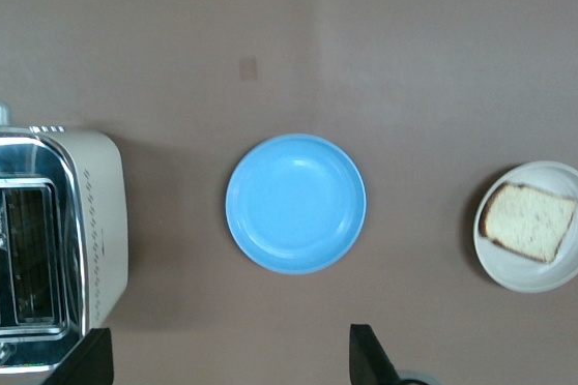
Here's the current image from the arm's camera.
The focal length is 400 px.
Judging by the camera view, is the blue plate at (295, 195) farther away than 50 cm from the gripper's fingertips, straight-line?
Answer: No.
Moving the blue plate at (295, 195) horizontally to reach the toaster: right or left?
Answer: left
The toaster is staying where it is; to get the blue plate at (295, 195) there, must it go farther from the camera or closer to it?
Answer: closer
